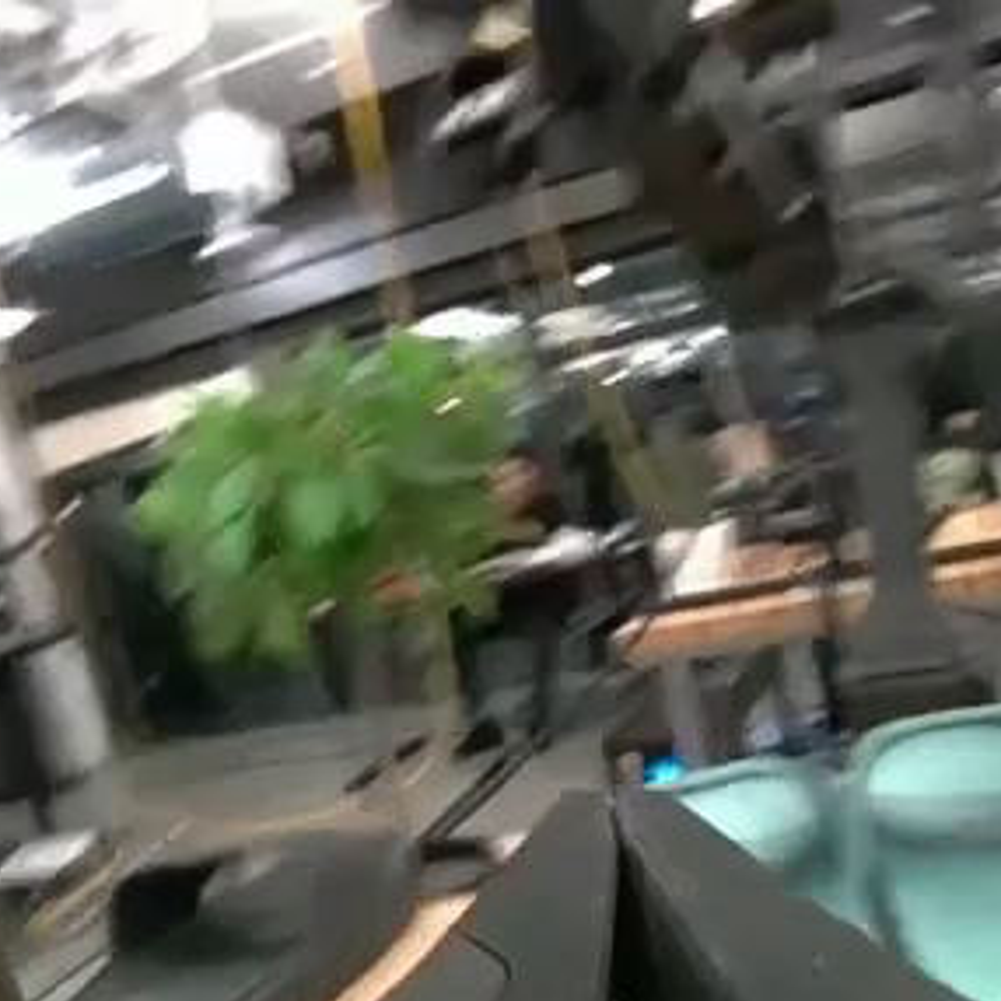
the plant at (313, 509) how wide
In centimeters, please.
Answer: 19.6 centimeters
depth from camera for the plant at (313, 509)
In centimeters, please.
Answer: 56.4 centimeters
